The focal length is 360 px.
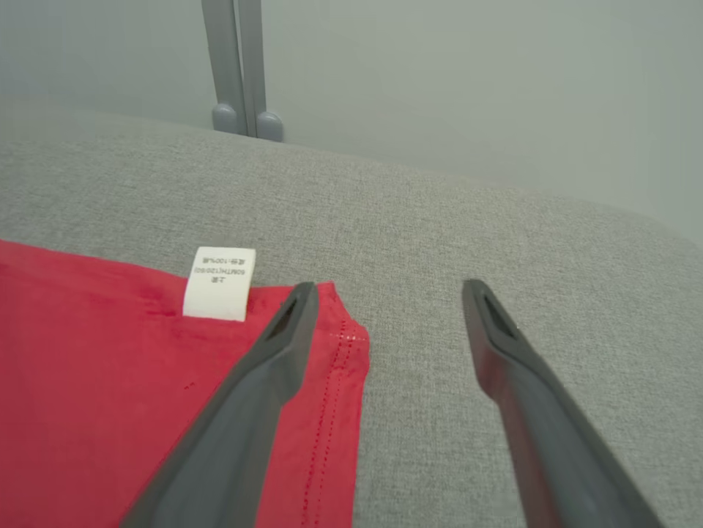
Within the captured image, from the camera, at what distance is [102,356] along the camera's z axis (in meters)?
0.150

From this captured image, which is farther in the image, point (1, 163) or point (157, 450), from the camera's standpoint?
point (1, 163)

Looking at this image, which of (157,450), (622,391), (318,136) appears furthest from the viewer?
(318,136)

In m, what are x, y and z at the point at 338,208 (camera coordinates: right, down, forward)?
(-0.008, -0.037, 0.241)

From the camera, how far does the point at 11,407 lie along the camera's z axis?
13.5cm

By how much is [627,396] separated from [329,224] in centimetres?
19.0

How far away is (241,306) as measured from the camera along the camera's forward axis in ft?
0.522

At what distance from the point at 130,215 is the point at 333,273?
0.389ft

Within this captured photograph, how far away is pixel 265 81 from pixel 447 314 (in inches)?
18.85

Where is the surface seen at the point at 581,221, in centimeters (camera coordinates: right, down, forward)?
(19.1, -3.6, 28.5)

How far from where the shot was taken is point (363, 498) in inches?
5.25

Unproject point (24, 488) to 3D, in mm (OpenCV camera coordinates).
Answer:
(-108, 74, 120)

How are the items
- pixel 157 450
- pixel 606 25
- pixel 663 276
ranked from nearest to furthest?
pixel 157 450 → pixel 663 276 → pixel 606 25

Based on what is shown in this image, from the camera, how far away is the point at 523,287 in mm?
216

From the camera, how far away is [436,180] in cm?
29.6

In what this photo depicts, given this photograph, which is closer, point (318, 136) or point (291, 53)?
point (291, 53)

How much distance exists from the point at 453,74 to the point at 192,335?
1.572 ft

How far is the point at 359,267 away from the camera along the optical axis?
206 millimetres

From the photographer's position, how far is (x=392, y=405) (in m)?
0.157

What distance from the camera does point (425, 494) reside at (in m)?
0.137

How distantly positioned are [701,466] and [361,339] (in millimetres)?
177

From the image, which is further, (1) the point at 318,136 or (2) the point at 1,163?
(1) the point at 318,136

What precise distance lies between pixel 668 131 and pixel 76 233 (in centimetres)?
69.9
